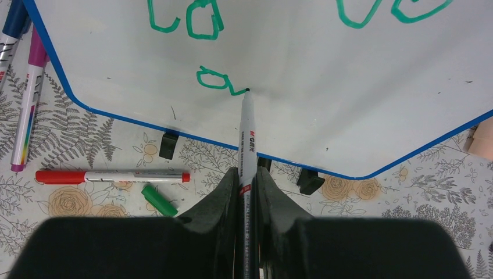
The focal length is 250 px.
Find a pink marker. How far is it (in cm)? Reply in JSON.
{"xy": [38, 57], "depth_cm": 21.9}
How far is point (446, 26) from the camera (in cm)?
13.0
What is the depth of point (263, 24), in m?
0.145
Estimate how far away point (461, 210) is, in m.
0.334
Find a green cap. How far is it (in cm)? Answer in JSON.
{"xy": [153, 197], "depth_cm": 25.6}
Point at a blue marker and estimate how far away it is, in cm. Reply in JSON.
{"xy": [15, 26], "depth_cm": 21.4}
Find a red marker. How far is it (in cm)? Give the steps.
Pixel: (46, 176)
Edges: (35, 177), (189, 177)
Size in pixels = 189 - 35 = 154 px
Actual size: about 14.1 cm
Depth = focal length * actual size / size in pixels = 250 * 14.1 / 154 = 22.9 cm
